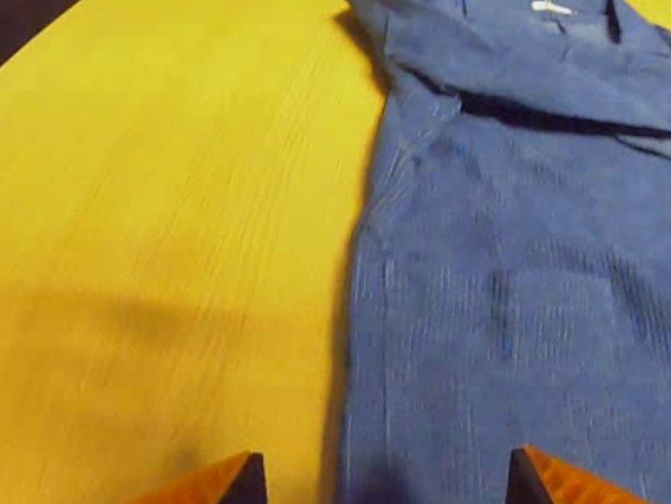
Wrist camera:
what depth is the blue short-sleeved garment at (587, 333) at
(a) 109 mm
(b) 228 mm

b

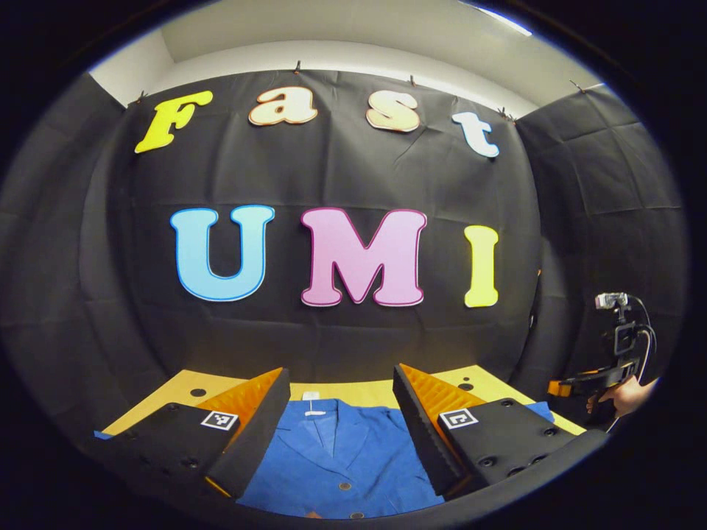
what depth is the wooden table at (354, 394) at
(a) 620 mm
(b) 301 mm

a

